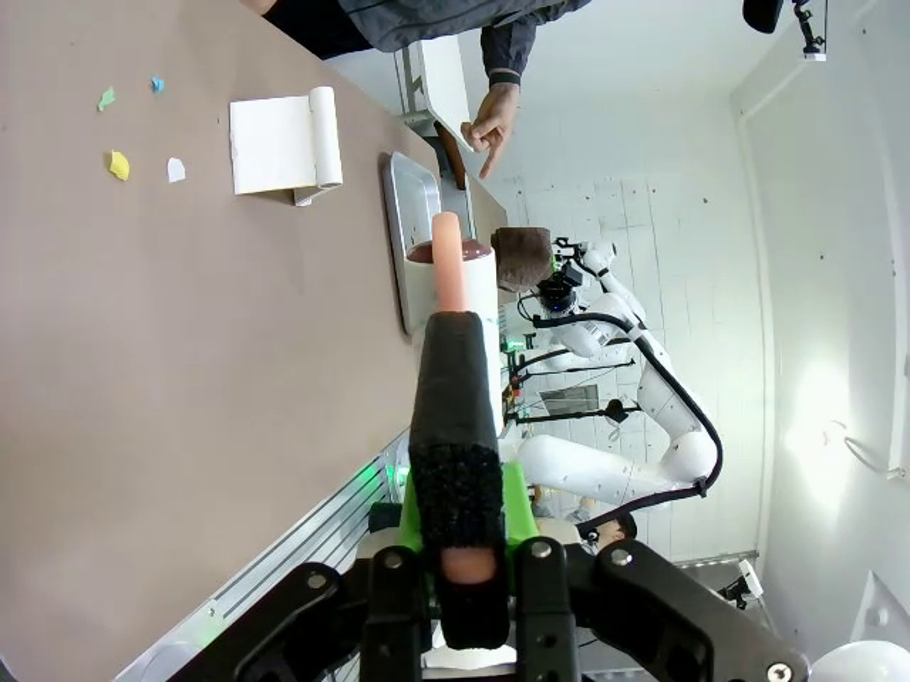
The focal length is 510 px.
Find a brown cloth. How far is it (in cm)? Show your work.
Pixel: (522, 249)
Edges: (521, 228), (521, 290)
Span in the image = 290 - 228 = 62 px
Actual span ≈ 12.7 cm
Distance = focal length × actual span / span in the image = 510 × 12.7 / 62 = 104.5 cm
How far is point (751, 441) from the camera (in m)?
3.852
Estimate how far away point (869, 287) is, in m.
2.027
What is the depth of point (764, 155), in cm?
306.0
